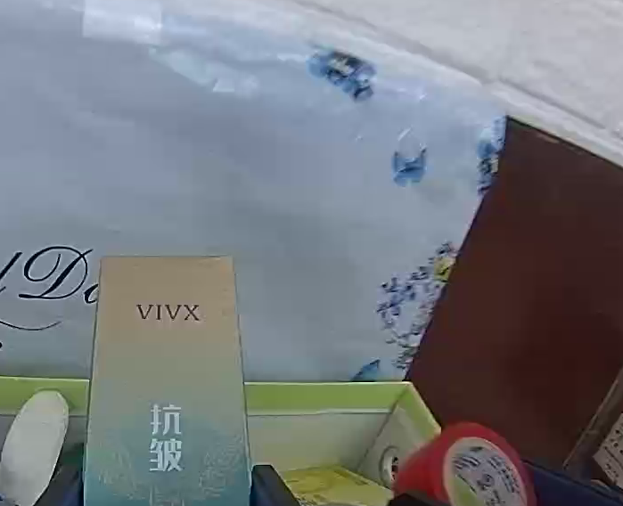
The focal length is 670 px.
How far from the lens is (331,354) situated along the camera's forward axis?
336mm

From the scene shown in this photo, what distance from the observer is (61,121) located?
0.761 feet

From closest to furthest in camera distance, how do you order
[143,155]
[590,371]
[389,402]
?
1. [143,155]
2. [389,402]
3. [590,371]

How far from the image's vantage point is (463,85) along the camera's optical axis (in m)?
0.313

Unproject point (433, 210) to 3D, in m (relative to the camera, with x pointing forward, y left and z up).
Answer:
(0.317, -0.059, 0.021)

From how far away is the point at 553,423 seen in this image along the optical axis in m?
0.452

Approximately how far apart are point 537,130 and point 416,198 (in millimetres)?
80

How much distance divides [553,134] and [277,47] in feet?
0.532

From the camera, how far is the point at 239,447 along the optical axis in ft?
0.461

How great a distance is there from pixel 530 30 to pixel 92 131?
0.224 m

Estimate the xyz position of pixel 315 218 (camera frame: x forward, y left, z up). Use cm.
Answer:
(29.4, -0.2, 1.5)

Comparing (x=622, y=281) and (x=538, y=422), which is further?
(x=538, y=422)

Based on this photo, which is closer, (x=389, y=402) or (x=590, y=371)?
(x=389, y=402)

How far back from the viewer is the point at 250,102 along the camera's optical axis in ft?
0.845

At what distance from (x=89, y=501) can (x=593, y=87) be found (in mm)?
343

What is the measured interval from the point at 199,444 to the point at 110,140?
0.144 meters

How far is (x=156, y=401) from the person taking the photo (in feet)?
0.478

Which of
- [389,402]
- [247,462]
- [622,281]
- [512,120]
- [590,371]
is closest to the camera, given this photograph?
[247,462]

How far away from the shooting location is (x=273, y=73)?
10.08 inches

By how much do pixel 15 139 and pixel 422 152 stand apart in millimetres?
176

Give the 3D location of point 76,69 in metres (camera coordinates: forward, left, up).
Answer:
(0.225, 0.083, 0.069)

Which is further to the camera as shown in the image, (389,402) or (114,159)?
(389,402)

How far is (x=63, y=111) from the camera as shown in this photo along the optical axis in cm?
23.1
